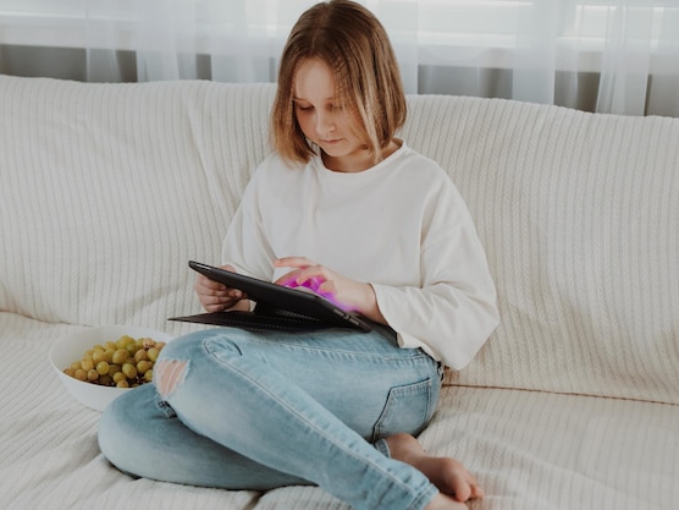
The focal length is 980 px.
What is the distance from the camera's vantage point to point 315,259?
158 cm

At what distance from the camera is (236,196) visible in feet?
5.81

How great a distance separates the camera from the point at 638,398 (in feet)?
5.21

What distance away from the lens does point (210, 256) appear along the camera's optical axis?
178cm

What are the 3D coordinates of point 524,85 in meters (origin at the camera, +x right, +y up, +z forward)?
(0.36, 0.33, 1.90)

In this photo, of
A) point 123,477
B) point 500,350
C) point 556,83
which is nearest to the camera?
point 123,477

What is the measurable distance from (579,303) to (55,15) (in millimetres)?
1261

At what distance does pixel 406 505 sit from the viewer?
120 cm

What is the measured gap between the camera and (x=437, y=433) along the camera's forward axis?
1.48 m

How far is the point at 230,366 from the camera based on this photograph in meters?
1.30

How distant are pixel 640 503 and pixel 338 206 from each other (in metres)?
0.64

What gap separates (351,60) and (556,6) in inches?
22.5

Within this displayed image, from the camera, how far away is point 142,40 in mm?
2030

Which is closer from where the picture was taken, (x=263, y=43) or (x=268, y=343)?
(x=268, y=343)

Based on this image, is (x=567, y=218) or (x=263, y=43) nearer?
(x=567, y=218)

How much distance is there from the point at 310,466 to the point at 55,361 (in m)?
0.58

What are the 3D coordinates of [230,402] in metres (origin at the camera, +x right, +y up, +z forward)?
(-0.14, -0.19, 1.28)

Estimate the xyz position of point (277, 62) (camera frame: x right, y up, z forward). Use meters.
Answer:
(-0.12, 0.39, 1.98)

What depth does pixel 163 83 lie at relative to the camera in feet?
6.12

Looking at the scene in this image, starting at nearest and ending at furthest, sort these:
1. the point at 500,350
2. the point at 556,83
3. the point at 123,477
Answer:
the point at 123,477
the point at 500,350
the point at 556,83

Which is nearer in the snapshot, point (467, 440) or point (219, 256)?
point (467, 440)

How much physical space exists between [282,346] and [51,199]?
0.66m

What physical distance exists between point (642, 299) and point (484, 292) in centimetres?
26
